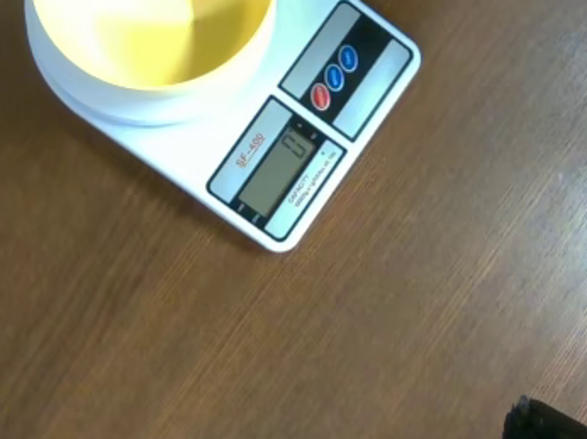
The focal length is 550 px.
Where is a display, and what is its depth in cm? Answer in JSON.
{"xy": [285, 160], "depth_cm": 31.9}
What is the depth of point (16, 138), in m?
0.34
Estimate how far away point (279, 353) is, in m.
0.33
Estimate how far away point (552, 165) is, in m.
0.34
